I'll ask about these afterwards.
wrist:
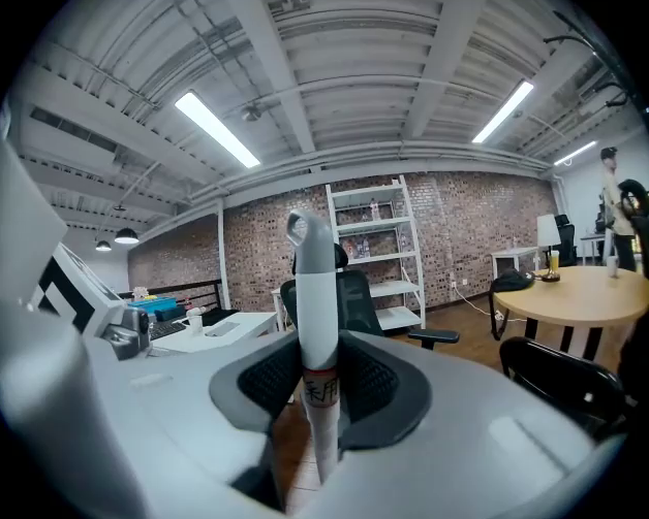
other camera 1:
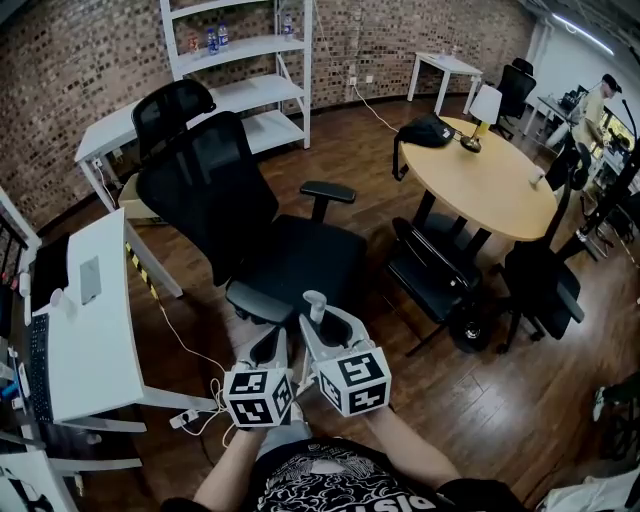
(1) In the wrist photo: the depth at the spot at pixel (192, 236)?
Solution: ~9.4 ft
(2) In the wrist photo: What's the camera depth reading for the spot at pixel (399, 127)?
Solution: ~6.1 ft
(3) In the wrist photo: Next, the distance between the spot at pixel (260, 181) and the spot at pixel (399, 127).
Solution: ~8.3 ft
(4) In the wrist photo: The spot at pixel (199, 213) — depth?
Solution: ~9.1 ft
